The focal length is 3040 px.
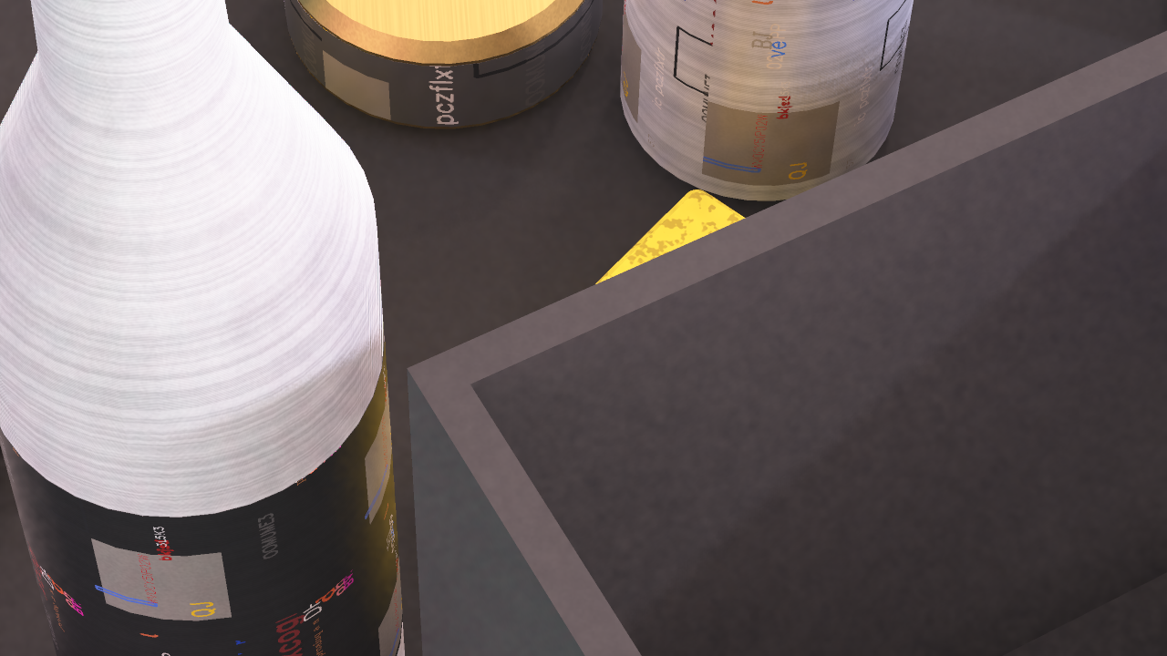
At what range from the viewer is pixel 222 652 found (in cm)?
60.1

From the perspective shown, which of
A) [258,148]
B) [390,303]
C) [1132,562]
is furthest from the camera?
[390,303]

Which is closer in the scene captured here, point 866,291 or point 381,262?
point 866,291

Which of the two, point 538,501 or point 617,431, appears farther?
point 617,431

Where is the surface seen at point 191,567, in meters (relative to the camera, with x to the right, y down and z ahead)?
(-0.074, 0.045, 0.572)

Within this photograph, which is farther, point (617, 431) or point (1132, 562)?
point (1132, 562)

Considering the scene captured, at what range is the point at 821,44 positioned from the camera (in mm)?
728

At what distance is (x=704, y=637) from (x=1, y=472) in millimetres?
207

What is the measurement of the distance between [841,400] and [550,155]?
0.243 metres

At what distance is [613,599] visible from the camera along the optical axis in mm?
579

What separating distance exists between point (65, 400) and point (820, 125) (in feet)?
0.913

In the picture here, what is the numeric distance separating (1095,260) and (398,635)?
0.597 feet

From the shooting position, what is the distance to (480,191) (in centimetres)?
78.6

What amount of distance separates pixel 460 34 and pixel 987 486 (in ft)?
0.693

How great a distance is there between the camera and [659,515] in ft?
1.842

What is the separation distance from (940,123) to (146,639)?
0.968 ft

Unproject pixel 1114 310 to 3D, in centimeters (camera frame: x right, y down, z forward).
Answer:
(10.4, -0.3, 59.4)

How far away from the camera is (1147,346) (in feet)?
2.019

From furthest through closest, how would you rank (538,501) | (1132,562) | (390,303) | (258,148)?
(390,303) → (1132,562) → (258,148) → (538,501)

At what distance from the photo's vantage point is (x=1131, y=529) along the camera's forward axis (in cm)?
68.9

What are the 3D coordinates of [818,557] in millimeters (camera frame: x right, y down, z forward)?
(47, 46, 613)

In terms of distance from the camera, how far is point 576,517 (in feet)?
1.788

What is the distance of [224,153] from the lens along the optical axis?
50.6cm
